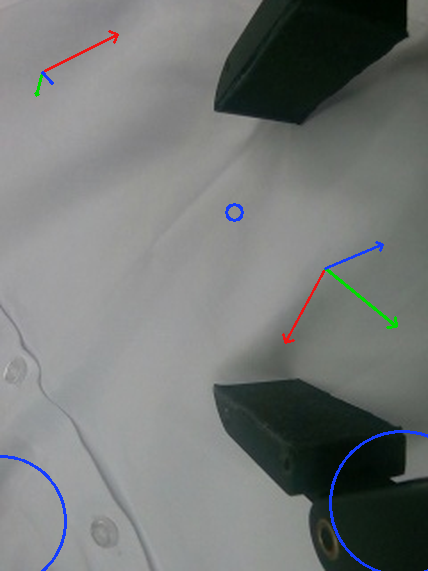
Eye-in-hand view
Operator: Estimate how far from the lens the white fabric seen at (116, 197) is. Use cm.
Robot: About 12.9 centimetres
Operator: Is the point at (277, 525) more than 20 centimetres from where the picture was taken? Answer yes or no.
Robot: No
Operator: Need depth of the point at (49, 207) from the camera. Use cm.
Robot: About 14.1 centimetres
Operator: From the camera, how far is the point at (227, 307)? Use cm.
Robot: About 9.6 centimetres
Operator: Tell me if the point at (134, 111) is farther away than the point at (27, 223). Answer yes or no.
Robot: No
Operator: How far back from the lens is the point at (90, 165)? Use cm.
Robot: About 13.5 centimetres
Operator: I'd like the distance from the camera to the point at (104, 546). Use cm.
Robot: About 12.8 centimetres
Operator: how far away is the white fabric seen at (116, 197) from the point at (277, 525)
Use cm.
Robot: About 10.8 centimetres
